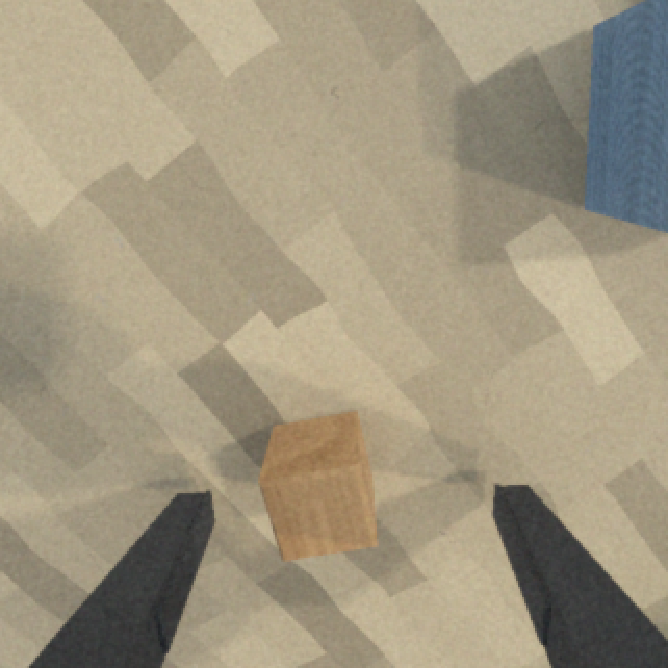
(1) How far is the cube near (319, 487) from me, looking through this camera? Reply in plain English.
Solution: Roughly 113 millimetres from the viewpoint.
(2) From this vantage point, how far off is the point at (61, 271)? Reply in plain English.
Solution: Its depth is about 119 millimetres.
(3) Looking at this photo, is the point at (504, 32) farther from the camera than the point at (614, 427)? Answer yes or no.
Solution: no
(4) Please verify whether the lens is less than 300 millimetres from the point at (356, 213). Answer yes or no.
Solution: yes
(5) Estimate the camera's range to the point at (433, 225). Reply in plain English.
Solution: Somewhere near 109 millimetres.
